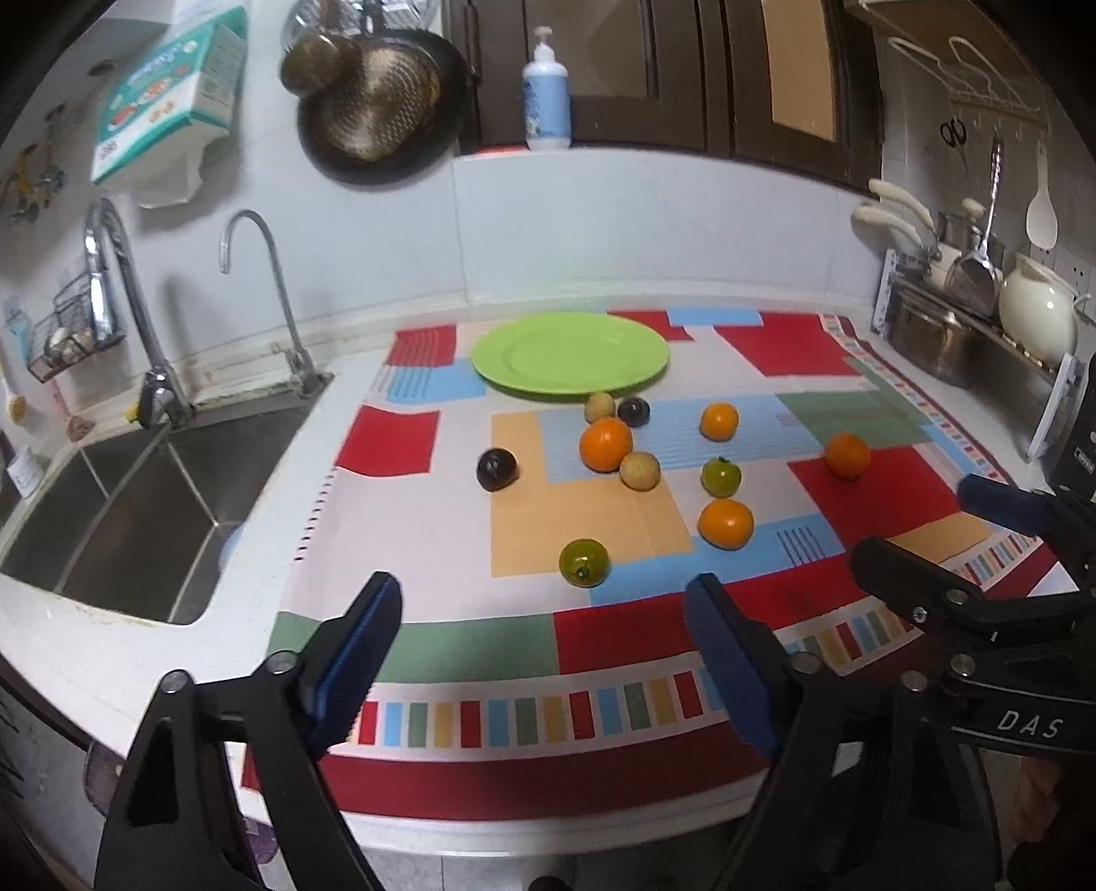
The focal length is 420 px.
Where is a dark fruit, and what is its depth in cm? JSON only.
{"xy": [496, 468], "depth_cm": 28.9}
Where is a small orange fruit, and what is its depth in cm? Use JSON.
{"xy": [607, 441], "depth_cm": 29.0}
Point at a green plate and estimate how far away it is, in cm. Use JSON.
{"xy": [553, 354], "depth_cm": 46.8}
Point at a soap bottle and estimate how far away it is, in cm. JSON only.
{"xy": [546, 122], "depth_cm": 39.6}
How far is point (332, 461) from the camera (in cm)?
31.8
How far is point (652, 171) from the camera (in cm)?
43.6
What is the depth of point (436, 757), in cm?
15.7
